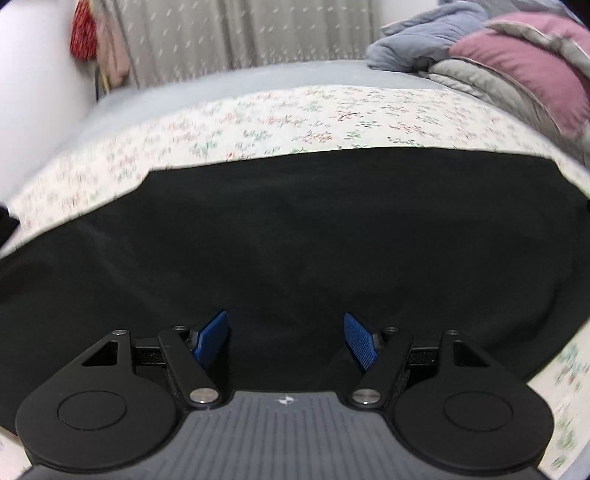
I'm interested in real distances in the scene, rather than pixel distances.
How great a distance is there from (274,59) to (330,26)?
550 millimetres

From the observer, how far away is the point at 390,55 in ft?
2.578

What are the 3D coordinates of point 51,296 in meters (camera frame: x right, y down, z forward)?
(-0.198, 0.035, 0.168)

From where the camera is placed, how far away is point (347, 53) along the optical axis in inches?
71.52

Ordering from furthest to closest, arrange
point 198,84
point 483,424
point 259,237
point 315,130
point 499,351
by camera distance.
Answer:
point 198,84 > point 315,130 > point 259,237 > point 499,351 > point 483,424

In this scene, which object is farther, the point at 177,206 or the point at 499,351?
the point at 177,206

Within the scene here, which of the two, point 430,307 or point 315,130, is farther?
point 315,130

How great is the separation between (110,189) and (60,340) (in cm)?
22.2

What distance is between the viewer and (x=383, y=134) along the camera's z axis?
1.050 ft

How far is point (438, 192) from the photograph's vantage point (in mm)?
214

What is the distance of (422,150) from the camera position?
273 millimetres

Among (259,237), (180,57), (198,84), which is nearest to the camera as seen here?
(259,237)

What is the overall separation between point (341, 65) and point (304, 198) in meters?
1.064

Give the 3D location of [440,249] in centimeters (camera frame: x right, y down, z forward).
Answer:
(10.3, -0.3, 16.7)

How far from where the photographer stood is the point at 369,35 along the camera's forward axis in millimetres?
1699

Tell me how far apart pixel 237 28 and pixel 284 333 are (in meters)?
2.230

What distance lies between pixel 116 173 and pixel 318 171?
0.937 ft

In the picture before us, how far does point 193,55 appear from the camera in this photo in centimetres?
164.7

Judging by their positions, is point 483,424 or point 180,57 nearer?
point 483,424

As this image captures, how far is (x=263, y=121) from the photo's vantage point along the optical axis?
387 mm

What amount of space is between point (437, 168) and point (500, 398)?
25.1cm

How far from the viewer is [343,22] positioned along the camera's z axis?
63.72 inches

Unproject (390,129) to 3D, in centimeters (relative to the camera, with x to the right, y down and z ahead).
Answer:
(14.2, -17.2, 33.4)
